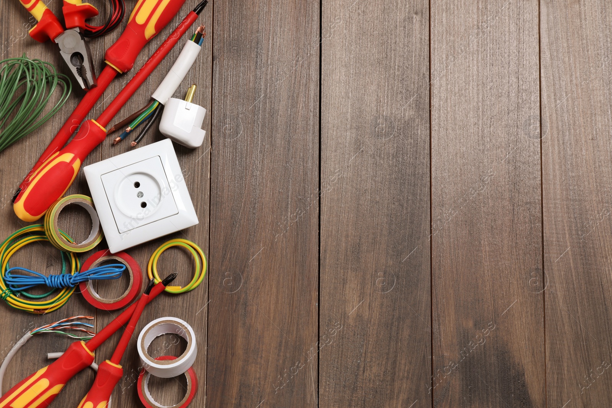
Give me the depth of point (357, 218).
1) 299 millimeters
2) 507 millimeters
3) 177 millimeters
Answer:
2
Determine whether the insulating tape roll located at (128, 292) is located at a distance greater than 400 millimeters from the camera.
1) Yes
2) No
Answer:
1
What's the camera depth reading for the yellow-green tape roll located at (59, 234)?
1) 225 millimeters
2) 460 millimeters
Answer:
2
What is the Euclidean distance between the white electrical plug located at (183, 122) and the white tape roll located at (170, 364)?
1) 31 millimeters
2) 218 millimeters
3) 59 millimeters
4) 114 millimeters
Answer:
2
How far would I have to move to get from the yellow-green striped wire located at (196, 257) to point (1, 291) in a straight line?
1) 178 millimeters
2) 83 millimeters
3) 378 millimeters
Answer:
1
